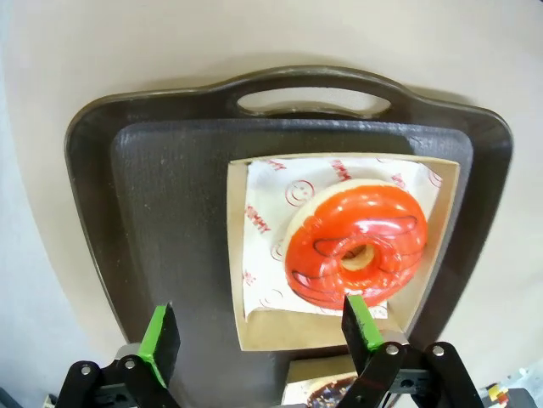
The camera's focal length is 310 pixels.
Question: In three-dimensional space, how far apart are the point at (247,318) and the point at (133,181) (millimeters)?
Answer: A straight line from the point at (247,318) to the point at (133,181) would be 130 mm long.

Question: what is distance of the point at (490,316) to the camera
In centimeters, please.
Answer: The point at (490,316) lies at roughly 29.0 cm from the camera.

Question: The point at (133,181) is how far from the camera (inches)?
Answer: The point at (133,181) sits 7.3 in from the camera.

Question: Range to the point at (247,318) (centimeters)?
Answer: In this image, the depth of the point at (247,318) is roughly 22.5 cm.

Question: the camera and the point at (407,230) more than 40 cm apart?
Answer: No.

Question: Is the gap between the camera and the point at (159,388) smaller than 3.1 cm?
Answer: No.

